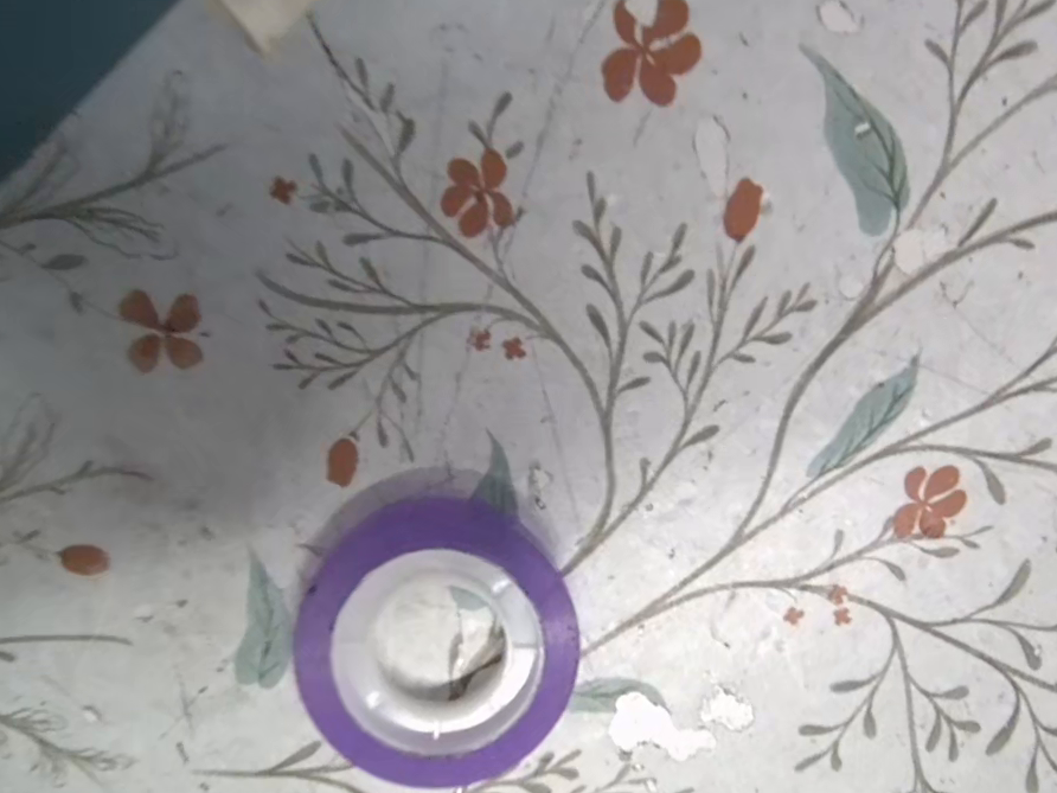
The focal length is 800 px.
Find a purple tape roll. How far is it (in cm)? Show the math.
Pixel: (414, 525)
Edges: (340, 537), (527, 753)
Span in the image = √((527 - 340)² + (753 - 537)²) = 286 px
Actual span ≈ 5.3 cm
Distance = focal length × actual span / span in the image = 800 × 5.3 / 286 = 14.8 cm
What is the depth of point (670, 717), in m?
0.16
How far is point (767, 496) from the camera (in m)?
0.15
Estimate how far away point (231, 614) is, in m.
0.15
